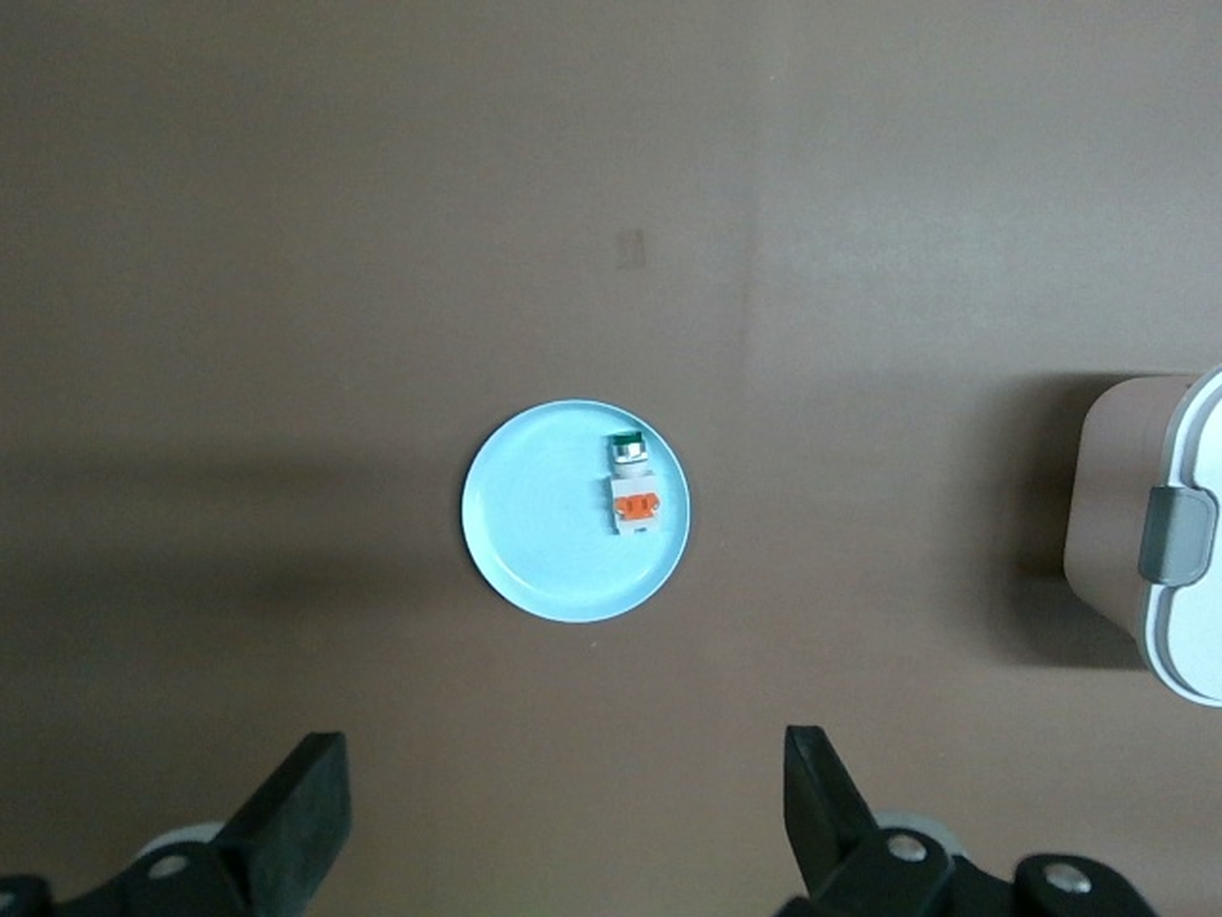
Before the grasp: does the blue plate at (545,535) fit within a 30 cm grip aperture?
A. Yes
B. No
A. Yes
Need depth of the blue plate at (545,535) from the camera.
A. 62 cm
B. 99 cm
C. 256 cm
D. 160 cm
A. 62 cm
